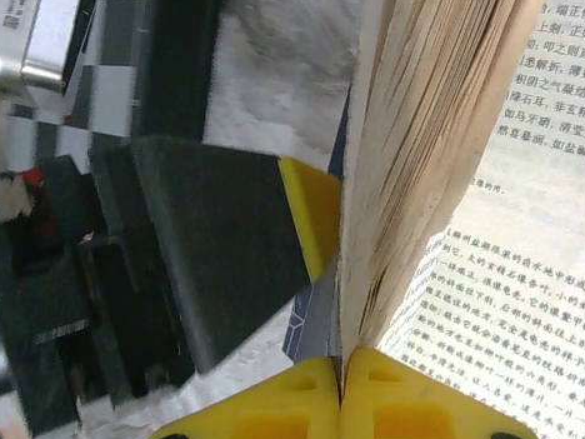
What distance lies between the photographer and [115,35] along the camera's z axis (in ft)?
0.95

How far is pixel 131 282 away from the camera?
4.90 inches

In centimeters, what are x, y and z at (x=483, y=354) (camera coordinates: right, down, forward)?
(7.4, 5.2, 18.5)

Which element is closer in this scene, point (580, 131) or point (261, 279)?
point (261, 279)

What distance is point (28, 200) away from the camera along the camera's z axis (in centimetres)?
12.1

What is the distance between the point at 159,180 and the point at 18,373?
51 millimetres

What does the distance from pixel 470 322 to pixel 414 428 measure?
0.13m

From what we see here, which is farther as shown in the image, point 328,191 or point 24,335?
point 328,191

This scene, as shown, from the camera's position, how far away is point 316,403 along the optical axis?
7.4 cm

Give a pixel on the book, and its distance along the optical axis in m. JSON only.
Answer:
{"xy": [583, 145], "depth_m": 0.160}

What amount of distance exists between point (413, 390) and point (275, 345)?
19.7 centimetres

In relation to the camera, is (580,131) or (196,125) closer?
(580,131)

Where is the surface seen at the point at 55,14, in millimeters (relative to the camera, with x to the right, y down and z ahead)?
(-66, -57, 139)

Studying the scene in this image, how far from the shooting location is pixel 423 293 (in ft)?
0.65

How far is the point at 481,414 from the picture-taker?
67 millimetres

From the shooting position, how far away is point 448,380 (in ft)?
0.64

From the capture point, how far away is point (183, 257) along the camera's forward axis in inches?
4.73

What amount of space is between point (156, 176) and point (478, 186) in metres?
0.12
